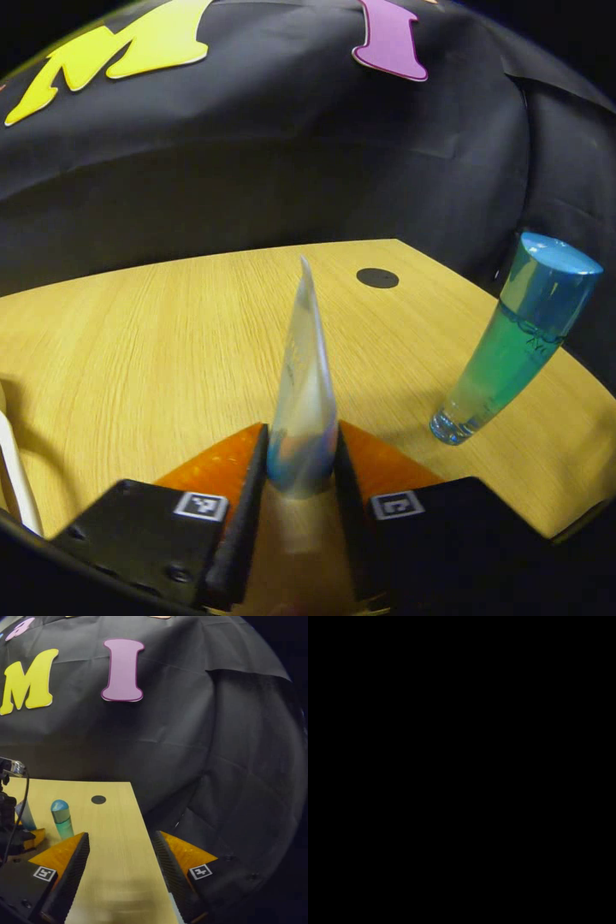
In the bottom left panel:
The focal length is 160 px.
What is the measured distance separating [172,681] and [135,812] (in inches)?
26.06

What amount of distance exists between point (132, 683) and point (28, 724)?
0.505 metres

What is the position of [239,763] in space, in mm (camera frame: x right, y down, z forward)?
(390, -38, 659)

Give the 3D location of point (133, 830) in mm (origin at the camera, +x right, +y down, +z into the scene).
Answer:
(-56, 210, 461)

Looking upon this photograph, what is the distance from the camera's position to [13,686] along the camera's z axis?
0.426 meters

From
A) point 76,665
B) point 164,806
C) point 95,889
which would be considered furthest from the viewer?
point 164,806

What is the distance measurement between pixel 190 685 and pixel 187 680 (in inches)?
1.17

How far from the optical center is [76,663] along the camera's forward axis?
483 mm

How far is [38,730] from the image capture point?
1.823 ft

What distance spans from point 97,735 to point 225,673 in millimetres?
720

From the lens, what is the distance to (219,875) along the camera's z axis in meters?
0.063

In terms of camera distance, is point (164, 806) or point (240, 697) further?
point (164, 806)

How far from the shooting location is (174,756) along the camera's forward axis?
800 mm

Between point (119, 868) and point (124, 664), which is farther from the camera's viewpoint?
point (124, 664)

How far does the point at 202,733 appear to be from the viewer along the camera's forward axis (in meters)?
0.806

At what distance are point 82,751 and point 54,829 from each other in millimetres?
409

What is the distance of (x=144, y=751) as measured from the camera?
0.746m

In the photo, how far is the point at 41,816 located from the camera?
16.42 inches

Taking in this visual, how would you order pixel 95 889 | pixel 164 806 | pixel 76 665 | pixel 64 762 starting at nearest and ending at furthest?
pixel 95 889, pixel 76 665, pixel 64 762, pixel 164 806

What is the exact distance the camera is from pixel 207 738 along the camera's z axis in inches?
32.13

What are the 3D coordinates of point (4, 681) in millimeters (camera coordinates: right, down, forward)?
(-673, -520, 396)

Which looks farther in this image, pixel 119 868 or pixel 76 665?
pixel 76 665

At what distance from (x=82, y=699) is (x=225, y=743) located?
67.2 cm
